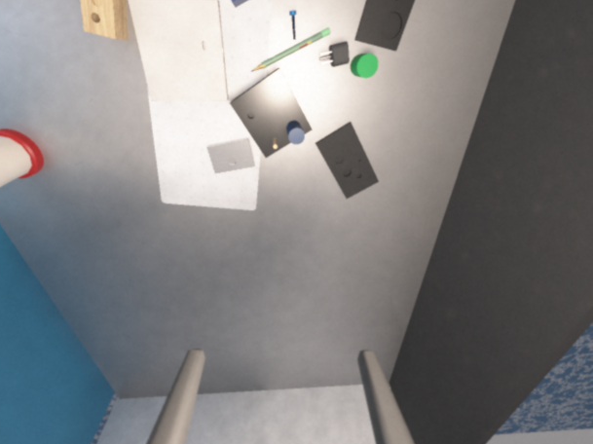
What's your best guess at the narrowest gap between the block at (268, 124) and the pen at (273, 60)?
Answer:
0.9 cm
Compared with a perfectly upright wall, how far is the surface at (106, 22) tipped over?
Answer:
90°
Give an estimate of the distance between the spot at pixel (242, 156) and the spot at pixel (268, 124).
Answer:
8.5 cm
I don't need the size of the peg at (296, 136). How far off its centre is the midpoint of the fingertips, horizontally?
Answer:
3.8 cm
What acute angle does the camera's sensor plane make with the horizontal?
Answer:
33°
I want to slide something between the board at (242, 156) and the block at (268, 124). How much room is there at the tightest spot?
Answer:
1.2 cm
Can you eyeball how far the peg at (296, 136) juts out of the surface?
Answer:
5.9 cm
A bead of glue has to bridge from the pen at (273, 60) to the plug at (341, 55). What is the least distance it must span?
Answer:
1.4 cm
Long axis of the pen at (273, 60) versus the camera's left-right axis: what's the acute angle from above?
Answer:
22°
